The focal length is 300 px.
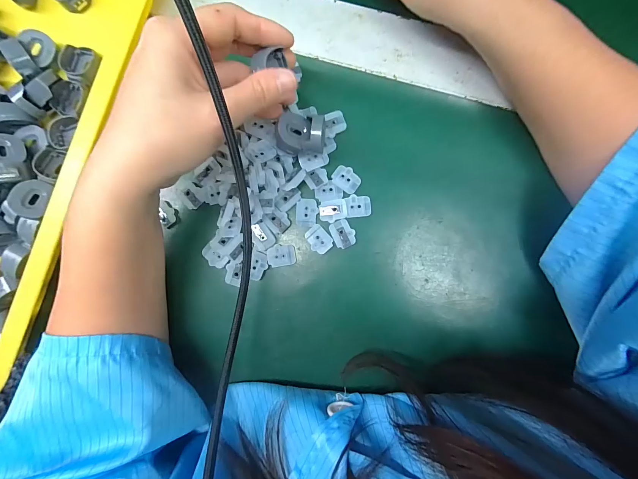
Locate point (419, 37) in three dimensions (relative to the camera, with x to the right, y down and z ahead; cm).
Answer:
(7.8, -15.7, 23.0)

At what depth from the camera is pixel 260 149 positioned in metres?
0.219

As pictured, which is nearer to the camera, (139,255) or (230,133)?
(230,133)

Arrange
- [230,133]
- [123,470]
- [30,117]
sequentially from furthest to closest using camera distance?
1. [30,117]
2. [123,470]
3. [230,133]

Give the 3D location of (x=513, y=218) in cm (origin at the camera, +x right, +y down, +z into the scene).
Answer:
(15.1, -1.6, 23.1)

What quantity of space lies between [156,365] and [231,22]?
0.687ft

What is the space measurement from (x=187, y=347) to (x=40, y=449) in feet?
0.301

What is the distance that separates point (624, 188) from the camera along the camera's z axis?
0.172 meters

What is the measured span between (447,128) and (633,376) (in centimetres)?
19.2

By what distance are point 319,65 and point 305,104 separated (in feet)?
0.105

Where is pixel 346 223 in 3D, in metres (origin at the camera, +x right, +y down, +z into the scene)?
(0.021, -0.012, 0.229)

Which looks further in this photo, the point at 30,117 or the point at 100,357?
the point at 30,117

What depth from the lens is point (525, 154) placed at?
0.226 meters

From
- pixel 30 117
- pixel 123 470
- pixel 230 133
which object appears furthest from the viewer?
pixel 30 117

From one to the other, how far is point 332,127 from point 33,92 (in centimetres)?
22.2

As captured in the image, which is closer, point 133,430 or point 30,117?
point 133,430

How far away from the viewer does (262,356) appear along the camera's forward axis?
0.233m

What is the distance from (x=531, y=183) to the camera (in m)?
0.227

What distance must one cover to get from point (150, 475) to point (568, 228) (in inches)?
11.94

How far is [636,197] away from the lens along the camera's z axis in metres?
0.171

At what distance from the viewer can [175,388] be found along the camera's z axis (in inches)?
7.72

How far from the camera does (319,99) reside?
0.236 meters

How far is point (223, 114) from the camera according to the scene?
0.148 metres
